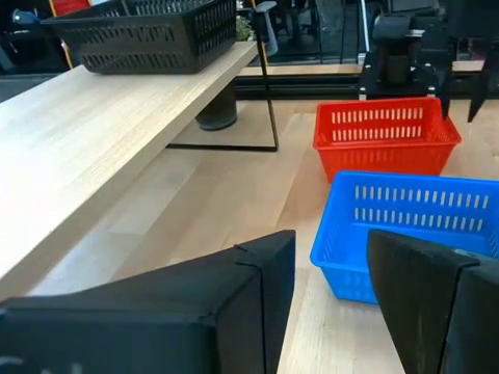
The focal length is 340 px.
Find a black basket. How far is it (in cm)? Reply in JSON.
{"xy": [135, 36], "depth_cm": 30.7}
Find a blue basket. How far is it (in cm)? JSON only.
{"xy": [456, 212], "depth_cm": 30.9}
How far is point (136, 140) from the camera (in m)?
0.22
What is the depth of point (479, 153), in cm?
43.3
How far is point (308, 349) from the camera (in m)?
0.26
